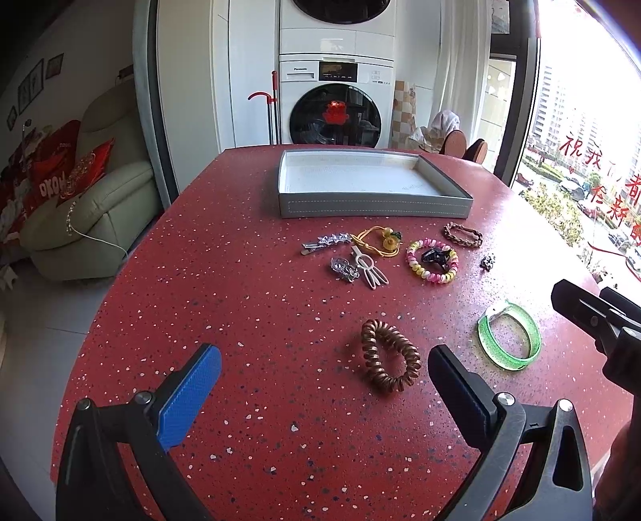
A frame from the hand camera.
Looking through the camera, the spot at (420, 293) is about 22.8 cm away.
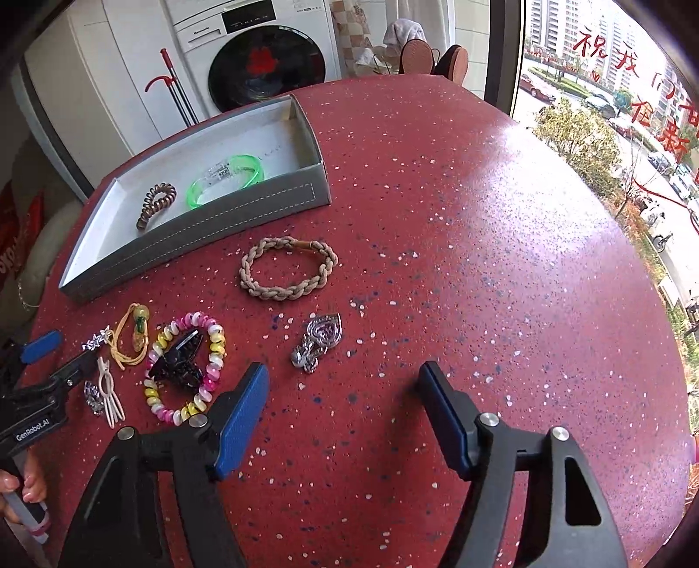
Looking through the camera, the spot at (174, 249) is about 18.0 cm away.
